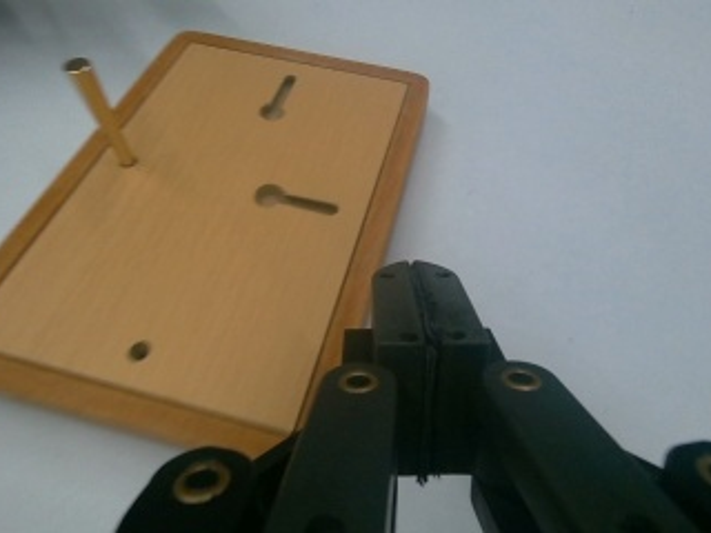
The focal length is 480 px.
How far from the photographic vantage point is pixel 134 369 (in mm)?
138

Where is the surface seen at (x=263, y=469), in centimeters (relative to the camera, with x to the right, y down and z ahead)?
(-1.1, 2.5, 6.1)

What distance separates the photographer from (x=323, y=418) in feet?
0.204

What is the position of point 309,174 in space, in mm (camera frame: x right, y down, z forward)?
(-17, -34, 180)

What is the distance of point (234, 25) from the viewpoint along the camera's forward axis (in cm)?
26.5

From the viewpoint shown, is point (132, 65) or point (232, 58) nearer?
point (232, 58)

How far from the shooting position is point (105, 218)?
0.167m

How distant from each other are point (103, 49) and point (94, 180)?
0.376ft

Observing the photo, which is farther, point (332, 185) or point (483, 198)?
point (483, 198)

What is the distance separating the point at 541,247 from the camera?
0.622 feet

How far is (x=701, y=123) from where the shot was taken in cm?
23.3

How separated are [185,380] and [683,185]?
0.717 ft

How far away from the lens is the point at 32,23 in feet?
0.850

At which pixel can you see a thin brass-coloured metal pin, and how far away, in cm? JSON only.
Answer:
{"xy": [103, 109], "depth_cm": 16.0}

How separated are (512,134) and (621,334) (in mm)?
105

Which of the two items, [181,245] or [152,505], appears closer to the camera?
[152,505]

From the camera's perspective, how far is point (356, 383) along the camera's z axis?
0.072 meters

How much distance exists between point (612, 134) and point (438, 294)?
18.6 cm
